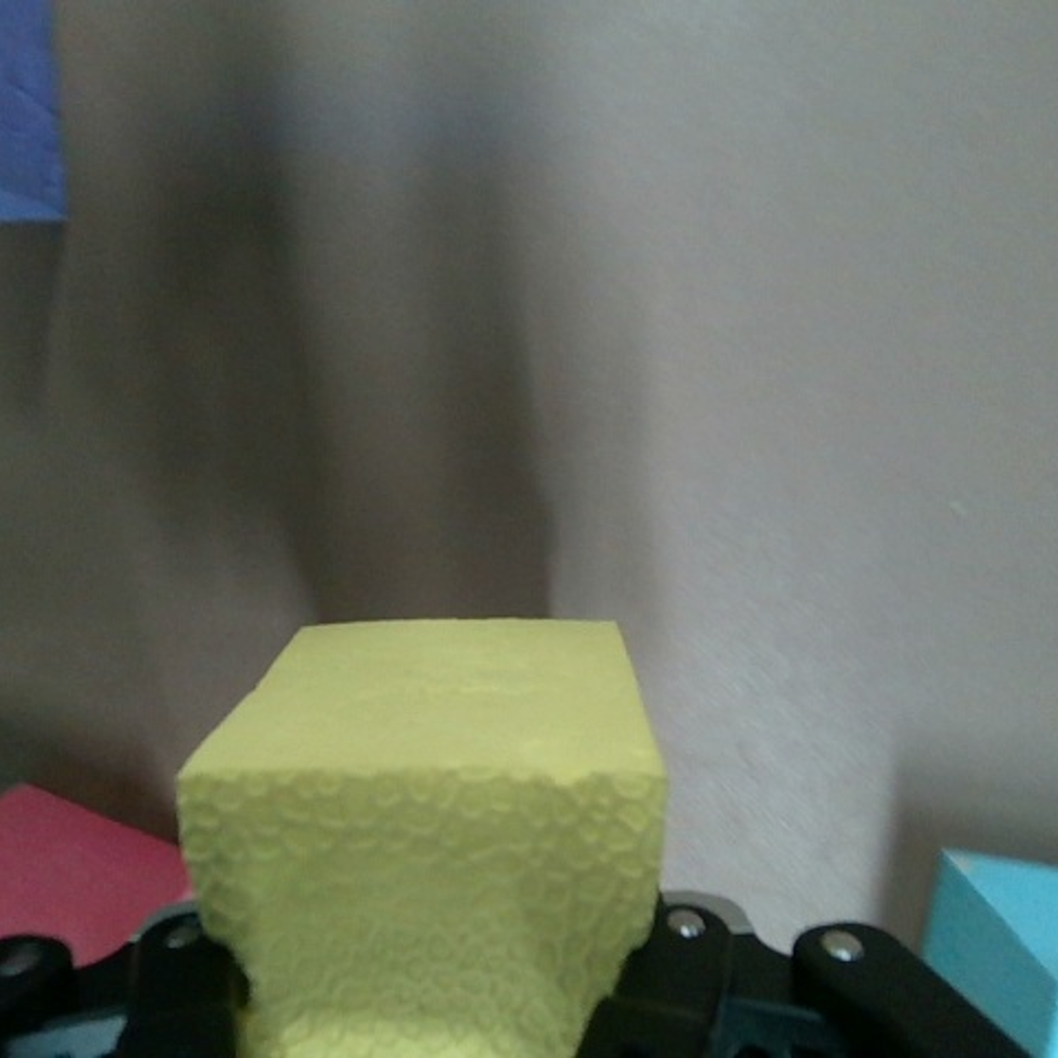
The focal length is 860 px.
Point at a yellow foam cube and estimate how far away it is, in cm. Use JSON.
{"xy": [424, 814], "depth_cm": 10.4}
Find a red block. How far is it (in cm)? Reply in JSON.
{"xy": [31, 865], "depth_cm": 20.8}
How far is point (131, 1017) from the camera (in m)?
0.092
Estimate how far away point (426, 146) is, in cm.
21.1
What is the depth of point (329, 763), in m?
0.104
